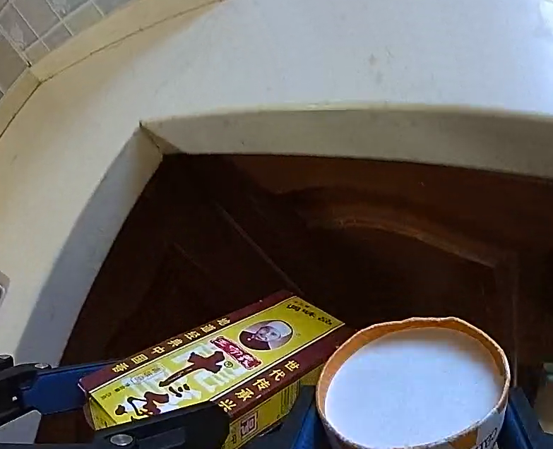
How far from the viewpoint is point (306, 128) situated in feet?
0.857

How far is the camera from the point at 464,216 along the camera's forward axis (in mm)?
258

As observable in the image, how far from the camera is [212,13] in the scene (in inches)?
16.19

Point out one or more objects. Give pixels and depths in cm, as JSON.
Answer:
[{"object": "counter", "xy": [462, 42], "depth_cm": 23.0}, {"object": "paper cup", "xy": [415, 409], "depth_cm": 9.9}]

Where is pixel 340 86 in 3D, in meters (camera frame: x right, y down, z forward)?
(0.033, -0.080, 0.246)

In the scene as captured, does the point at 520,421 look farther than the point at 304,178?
No

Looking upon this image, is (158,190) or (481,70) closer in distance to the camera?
(481,70)

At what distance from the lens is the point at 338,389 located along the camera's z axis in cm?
11.2

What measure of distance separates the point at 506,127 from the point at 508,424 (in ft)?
0.497

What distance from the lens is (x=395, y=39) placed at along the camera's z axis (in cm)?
25.6

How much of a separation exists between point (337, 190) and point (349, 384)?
0.675 feet

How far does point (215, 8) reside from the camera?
1.370 ft

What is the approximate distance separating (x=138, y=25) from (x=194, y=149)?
0.299 metres

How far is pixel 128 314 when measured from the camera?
1.171ft

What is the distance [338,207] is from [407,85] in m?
0.122

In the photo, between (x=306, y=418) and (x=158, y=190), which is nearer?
(x=306, y=418)

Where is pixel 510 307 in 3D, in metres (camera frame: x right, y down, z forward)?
(0.203, 0.070, 0.342)

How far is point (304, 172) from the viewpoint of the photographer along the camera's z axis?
30.5 cm
